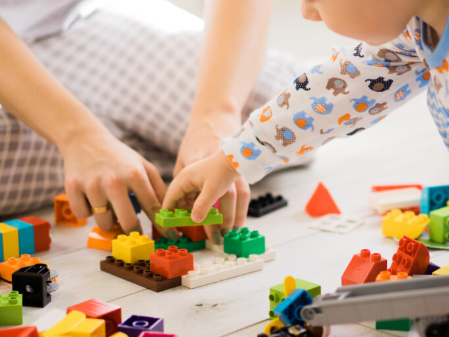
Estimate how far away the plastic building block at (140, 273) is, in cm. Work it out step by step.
Endpoints: (105, 257), (179, 285)
Real size ≈ 10.3 cm
Apparent size = √((179 − 105)² + (285 − 257)²) = 79 px
Focal length ≈ 760 px
Distance = focal length × real size ÷ apparent size = 760 × 10.3 ÷ 79 = 99.1 cm
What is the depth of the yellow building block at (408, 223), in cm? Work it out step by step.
Endpoints: (382, 220), (428, 226)
Real size ≈ 6.9 cm
Apparent size = √((428 − 382)² + (226 − 220)²) = 46 px
Distance = focal length × real size ÷ apparent size = 760 × 6.9 ÷ 46 = 114.0 cm
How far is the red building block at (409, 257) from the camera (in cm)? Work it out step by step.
Endpoints: (391, 258), (429, 258)
Real size ≈ 4.5 cm
Apparent size = 429 − 391 = 38 px
Distance = focal length × real size ÷ apparent size = 760 × 4.5 ÷ 38 = 90.0 cm
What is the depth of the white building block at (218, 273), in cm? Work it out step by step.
Endpoints: (181, 281), (264, 260)
Real size ≈ 11.2 cm
Apparent size = √((264 − 181)² + (281 − 260)²) = 86 px
Distance = focal length × real size ÷ apparent size = 760 × 11.2 ÷ 86 = 99.0 cm
